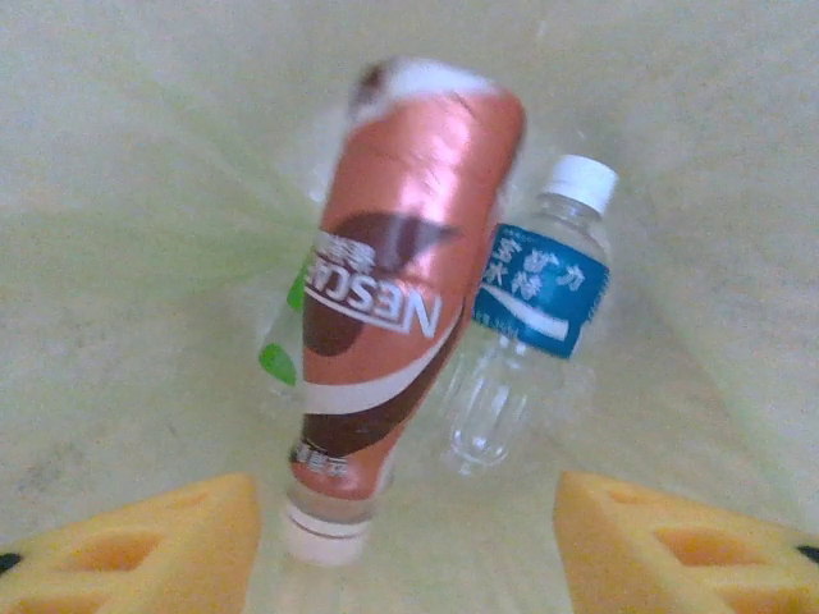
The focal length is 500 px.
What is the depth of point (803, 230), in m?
0.16
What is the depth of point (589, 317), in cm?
22.8
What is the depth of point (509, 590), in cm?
19.0
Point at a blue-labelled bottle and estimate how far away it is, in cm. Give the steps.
Location: (495, 393)
Edge pixels: (465, 475), (594, 162)
Size in pixels = sqrt((594 - 465)^2 + (475 - 162)^2) = 339 px
Real size: about 17.2 cm
Distance = focal length * real size / size in pixels = 500 * 17.2 / 339 = 25.4 cm
